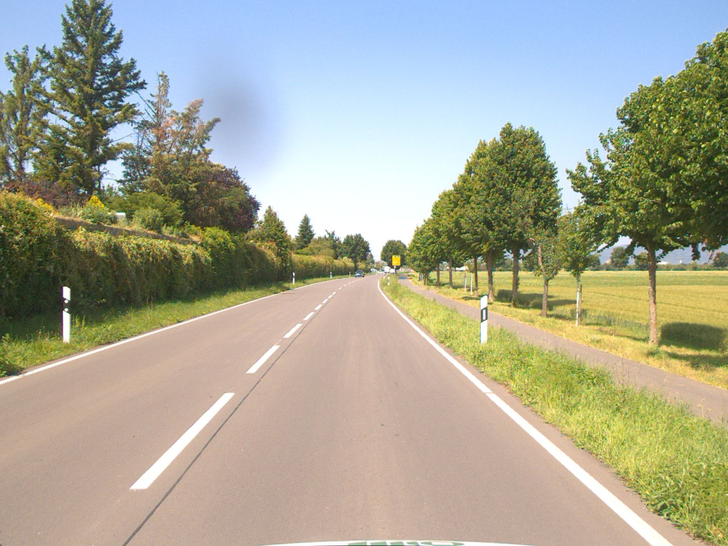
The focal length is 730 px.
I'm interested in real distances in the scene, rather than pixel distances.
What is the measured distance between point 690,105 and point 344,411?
12032 millimetres

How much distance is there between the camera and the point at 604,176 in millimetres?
24419

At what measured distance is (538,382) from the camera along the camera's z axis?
9.12 metres

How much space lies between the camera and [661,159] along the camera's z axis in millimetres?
16452

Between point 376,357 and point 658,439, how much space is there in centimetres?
736

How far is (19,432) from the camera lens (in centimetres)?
708

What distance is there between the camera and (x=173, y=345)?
14.9 meters

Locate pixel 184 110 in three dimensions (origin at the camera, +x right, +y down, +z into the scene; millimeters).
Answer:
(-10301, -8851, 42044)

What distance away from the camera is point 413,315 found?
983 inches

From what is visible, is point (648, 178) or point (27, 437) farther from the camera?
point (648, 178)

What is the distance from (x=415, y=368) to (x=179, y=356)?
14.2ft

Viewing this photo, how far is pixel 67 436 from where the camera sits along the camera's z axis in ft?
22.5

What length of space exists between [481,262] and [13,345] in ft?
170

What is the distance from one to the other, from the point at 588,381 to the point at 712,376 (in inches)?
330

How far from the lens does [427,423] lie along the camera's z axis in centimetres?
741

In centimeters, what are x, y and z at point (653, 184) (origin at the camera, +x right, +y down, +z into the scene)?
(684, -199, 1733)

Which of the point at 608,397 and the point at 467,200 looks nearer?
the point at 608,397

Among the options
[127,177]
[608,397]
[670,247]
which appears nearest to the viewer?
[608,397]

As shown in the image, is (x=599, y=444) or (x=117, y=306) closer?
(x=599, y=444)

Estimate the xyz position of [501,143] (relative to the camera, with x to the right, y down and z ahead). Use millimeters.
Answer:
(8708, -7850, 46577)

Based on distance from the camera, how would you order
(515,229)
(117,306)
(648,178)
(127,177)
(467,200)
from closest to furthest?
(648,178) → (117,306) → (127,177) → (515,229) → (467,200)

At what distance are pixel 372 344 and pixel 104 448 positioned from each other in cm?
950

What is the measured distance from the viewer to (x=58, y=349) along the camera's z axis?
1331cm
